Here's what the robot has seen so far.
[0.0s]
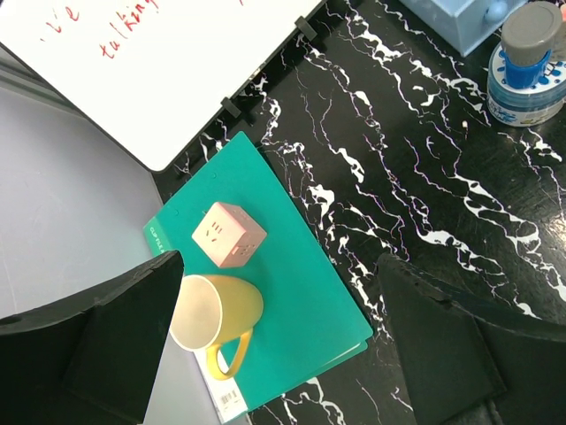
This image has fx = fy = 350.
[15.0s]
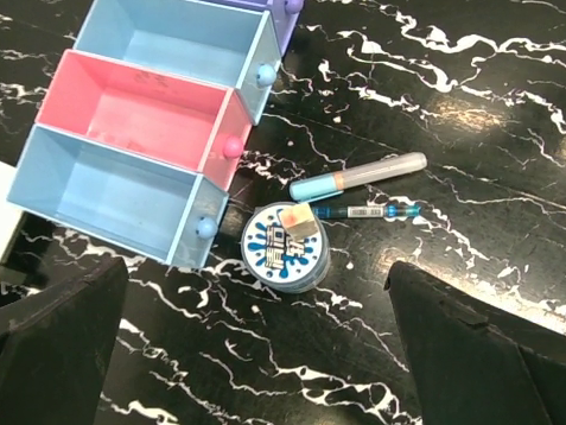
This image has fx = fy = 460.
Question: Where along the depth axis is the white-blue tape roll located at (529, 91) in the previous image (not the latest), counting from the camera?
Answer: 274 millimetres

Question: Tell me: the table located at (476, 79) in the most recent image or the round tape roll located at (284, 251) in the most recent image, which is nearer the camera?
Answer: The round tape roll

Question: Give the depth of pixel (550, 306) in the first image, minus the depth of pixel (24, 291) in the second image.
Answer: -134 millimetres

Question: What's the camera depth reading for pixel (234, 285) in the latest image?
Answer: 412 millimetres

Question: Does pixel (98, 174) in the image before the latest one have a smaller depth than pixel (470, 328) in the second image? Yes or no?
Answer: No

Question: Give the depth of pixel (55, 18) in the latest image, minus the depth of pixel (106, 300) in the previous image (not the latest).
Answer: 421 millimetres

